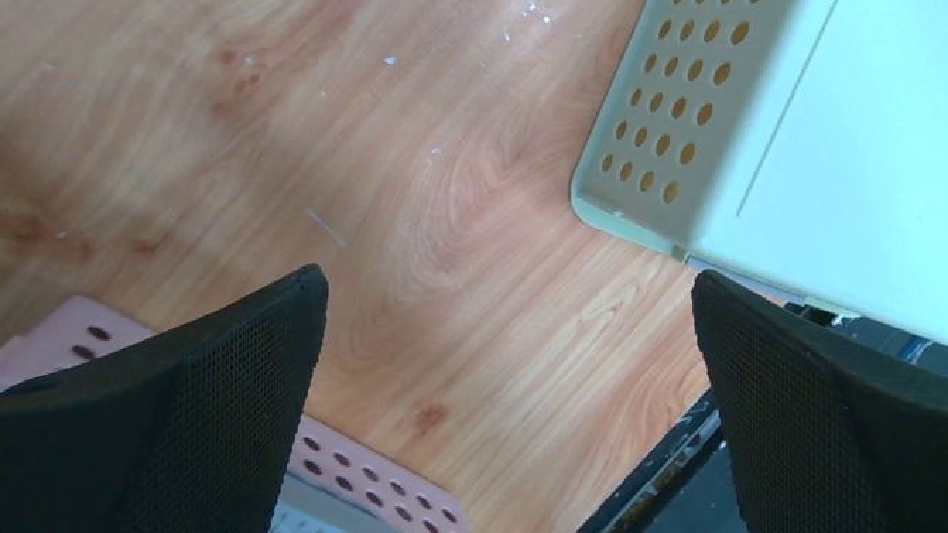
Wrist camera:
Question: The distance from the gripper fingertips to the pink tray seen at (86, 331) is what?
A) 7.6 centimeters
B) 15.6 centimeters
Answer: B

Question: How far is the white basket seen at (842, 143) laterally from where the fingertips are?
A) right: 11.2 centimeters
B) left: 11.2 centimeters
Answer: A

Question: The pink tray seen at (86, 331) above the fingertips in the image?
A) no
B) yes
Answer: A

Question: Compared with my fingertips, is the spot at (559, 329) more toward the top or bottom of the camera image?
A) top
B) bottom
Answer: B

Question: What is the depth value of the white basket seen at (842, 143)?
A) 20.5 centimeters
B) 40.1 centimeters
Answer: A

